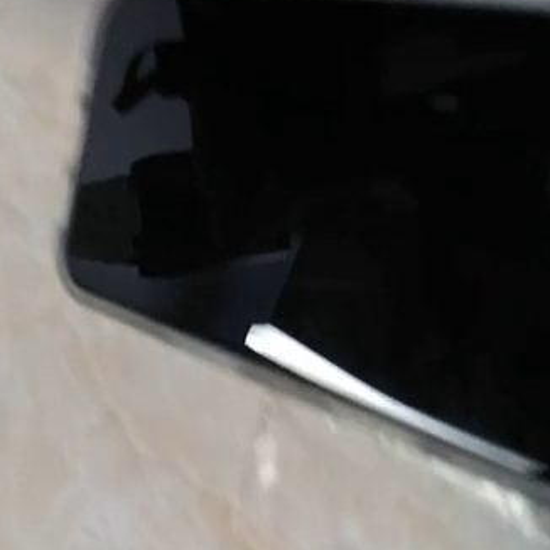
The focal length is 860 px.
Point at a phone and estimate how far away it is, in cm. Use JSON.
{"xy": [474, 223], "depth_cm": 13.2}
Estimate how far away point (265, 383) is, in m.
0.167
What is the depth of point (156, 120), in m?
0.178
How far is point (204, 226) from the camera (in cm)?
16.9
